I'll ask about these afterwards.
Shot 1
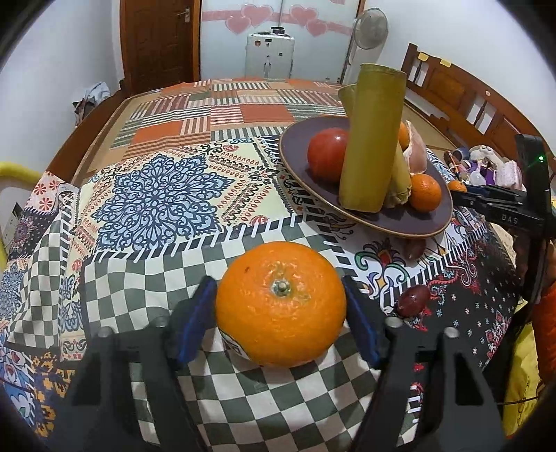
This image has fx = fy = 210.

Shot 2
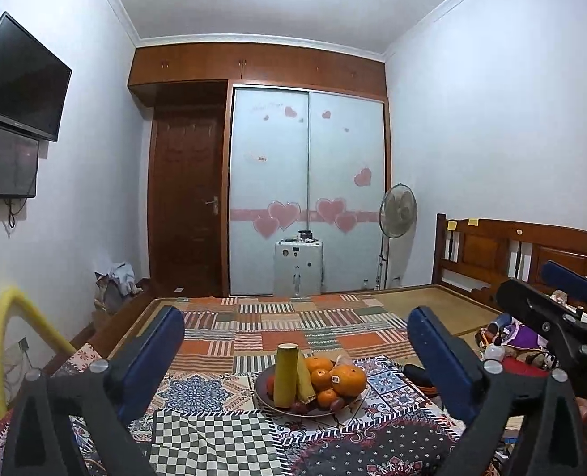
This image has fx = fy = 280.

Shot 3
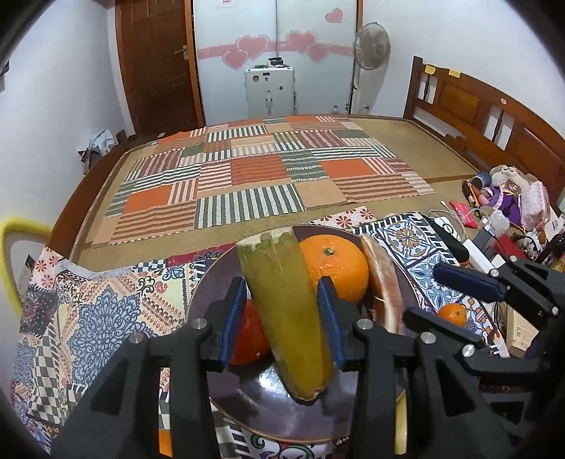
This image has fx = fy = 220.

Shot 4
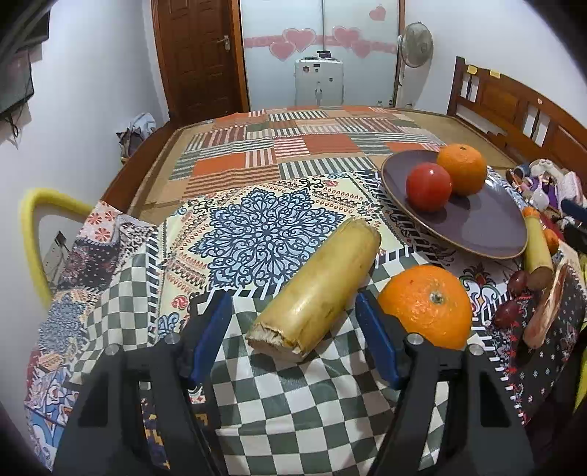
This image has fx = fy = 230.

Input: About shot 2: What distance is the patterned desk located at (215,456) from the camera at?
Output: 287 millimeters
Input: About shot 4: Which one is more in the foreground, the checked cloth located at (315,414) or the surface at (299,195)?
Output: the checked cloth located at (315,414)
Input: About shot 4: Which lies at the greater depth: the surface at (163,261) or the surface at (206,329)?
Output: the surface at (163,261)
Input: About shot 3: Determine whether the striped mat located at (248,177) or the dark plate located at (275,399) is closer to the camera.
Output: the dark plate
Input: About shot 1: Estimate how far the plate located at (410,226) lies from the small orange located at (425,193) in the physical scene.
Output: 35 millimeters
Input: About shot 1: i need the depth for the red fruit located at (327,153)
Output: 163 millimeters
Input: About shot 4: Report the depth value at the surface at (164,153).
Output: 811 millimeters
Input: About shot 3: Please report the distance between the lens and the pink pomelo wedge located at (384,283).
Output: 142 millimeters
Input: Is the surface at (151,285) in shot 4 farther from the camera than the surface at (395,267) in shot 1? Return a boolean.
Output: true
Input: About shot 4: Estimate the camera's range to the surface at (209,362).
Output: 73 millimeters
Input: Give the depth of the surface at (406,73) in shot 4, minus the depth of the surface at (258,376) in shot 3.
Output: 1327 millimeters
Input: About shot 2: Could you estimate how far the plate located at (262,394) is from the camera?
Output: 440 millimeters
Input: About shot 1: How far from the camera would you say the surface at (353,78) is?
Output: 1675 millimeters
